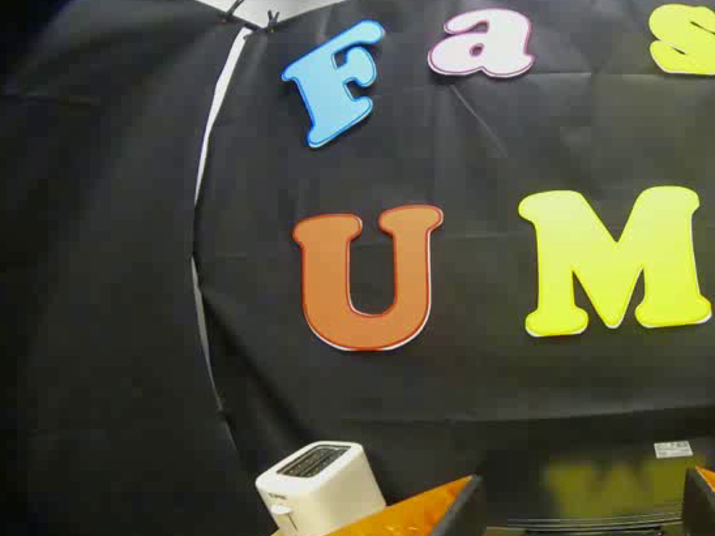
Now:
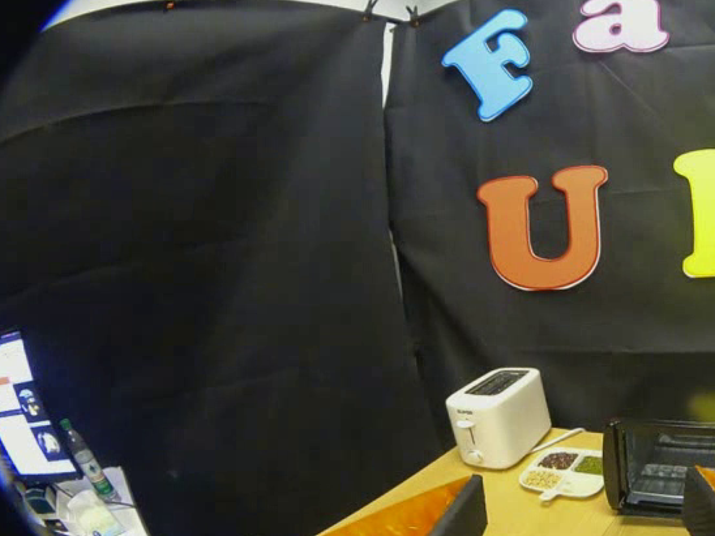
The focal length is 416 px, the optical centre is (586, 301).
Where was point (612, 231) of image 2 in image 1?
[445, 282]
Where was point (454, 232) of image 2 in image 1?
[265, 278]
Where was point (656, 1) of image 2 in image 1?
[529, 22]
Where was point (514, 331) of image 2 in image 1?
[332, 398]
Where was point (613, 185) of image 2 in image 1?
[448, 229]
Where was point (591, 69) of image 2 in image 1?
[440, 94]
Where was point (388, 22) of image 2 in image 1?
[244, 27]
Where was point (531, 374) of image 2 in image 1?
[353, 450]
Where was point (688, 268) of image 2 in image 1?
[531, 325]
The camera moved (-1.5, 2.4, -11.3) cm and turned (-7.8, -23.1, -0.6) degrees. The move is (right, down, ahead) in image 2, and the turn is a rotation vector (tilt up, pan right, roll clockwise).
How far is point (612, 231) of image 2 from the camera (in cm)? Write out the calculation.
Match in image 1: (445, 282)
Lens distortion: too large to triangulate
Estimated depth ≈ 81.5 cm
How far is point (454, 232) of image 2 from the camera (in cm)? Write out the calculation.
Match in image 1: (265, 278)
Lens distortion: too large to triangulate
Estimated depth ≈ 89.6 cm
